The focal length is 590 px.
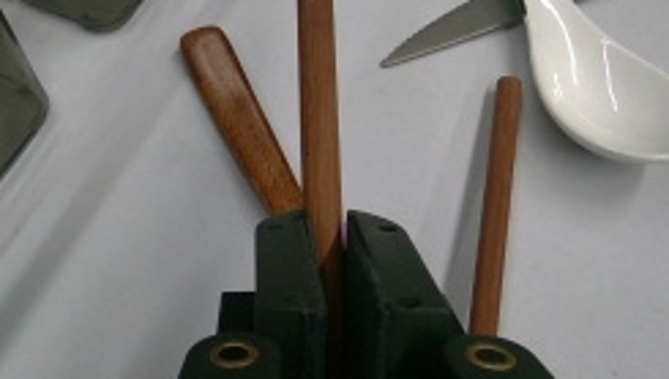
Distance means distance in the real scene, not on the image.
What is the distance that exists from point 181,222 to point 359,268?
9.5 centimetres

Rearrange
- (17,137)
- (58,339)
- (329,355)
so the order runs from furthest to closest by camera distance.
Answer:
(17,137) > (58,339) > (329,355)

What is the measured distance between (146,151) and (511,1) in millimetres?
137

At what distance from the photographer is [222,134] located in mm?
186

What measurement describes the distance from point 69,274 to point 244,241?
50mm

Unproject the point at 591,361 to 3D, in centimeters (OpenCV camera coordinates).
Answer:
(6.8, 4.6, 16.3)

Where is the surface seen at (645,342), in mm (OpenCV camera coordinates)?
(84, 42, 167)

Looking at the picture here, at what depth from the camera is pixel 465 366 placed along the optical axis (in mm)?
69

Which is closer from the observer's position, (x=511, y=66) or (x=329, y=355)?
(x=329, y=355)

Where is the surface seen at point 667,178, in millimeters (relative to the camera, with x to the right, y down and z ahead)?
(101, -3, 193)

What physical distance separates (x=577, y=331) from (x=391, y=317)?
0.360 ft

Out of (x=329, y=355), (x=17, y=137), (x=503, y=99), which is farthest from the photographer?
(x=503, y=99)

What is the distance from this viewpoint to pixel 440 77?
204 mm

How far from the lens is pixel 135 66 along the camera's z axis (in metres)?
0.196

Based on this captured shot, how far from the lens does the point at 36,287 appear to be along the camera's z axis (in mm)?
157

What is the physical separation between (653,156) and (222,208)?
11.9cm

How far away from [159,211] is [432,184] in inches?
3.25

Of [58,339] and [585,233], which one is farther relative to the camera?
[585,233]

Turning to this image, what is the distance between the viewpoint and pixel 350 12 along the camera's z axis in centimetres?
21.5

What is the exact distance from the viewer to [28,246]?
6.39 inches

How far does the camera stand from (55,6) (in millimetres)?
196

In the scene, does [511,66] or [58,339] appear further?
[511,66]

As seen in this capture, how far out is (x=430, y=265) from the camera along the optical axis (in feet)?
0.562
